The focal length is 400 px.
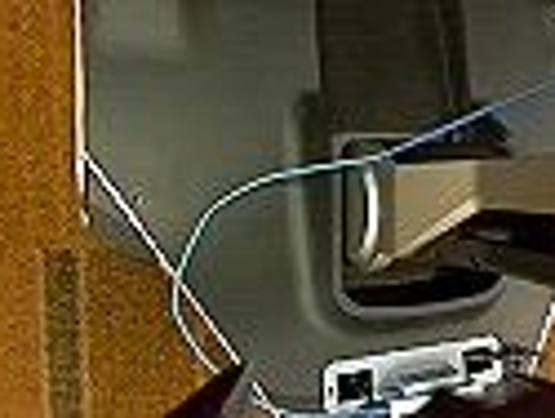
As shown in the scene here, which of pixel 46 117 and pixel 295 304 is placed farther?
pixel 46 117

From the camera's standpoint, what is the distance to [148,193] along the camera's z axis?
1.241 feet

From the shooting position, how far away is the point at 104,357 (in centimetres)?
67.6

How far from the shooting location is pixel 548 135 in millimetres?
495

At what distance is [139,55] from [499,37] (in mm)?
421

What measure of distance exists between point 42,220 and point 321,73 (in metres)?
0.486

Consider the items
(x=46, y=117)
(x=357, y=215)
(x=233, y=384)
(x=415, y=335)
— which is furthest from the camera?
(x=46, y=117)

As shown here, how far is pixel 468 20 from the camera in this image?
0.472 metres

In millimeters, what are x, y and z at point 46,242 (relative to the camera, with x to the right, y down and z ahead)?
(-352, 51, 649)

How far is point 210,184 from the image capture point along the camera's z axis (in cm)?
38.7

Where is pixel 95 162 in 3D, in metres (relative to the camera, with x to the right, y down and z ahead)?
(-0.160, -0.041, 0.371)

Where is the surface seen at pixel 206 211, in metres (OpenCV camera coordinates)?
(-0.066, 0.002, 0.384)

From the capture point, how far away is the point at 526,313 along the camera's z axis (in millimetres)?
473

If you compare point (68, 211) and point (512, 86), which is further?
point (68, 211)

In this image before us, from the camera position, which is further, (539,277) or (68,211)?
(68,211)

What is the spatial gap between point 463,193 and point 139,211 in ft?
0.901

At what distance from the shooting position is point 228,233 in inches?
15.24

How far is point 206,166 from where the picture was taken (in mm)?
388

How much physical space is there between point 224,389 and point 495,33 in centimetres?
53.7

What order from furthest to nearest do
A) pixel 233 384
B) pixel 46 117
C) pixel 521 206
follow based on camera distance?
pixel 46 117, pixel 521 206, pixel 233 384

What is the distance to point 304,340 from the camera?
40.5 centimetres

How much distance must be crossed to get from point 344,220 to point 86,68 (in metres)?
0.270

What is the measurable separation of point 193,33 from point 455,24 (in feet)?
1.037
